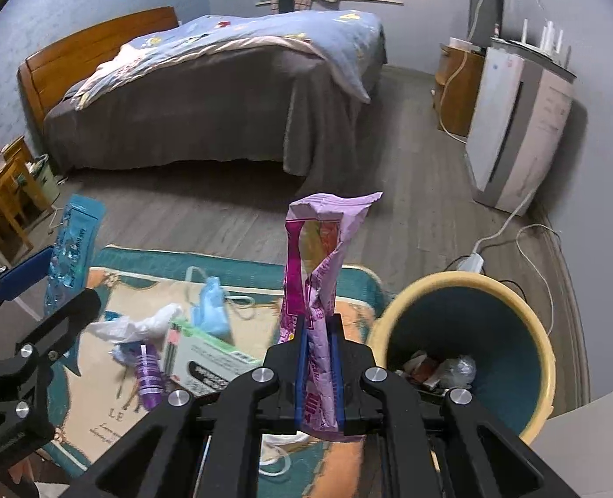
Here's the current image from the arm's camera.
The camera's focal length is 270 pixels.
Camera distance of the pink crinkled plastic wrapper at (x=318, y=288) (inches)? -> 4.0 inches
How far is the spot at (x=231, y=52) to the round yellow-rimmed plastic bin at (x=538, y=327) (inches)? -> 35.4 inches
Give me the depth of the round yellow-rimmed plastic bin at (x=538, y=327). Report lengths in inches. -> 10.0 inches
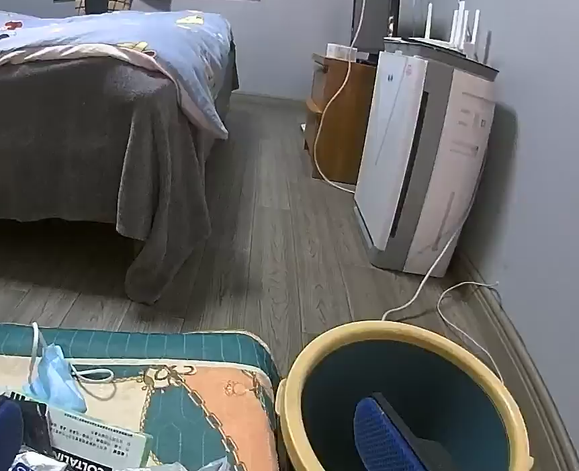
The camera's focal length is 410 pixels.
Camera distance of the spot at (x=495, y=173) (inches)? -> 40.1 inches
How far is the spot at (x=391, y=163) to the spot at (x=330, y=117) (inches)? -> 23.7 inches
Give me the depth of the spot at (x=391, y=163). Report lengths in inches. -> 41.7 inches
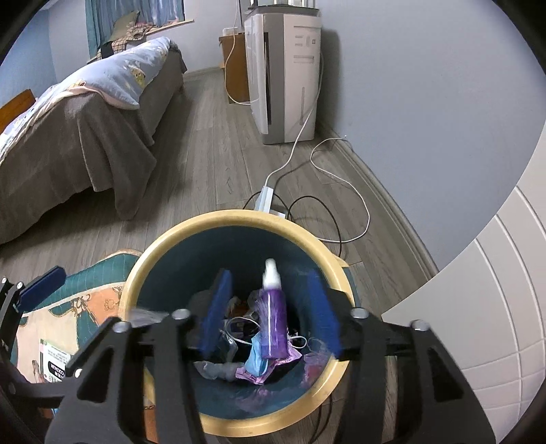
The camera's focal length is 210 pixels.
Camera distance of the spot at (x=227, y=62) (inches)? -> 39.9 inches
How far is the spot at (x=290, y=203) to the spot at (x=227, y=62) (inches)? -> 42.2 inches
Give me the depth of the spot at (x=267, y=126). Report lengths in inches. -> 31.5 inches
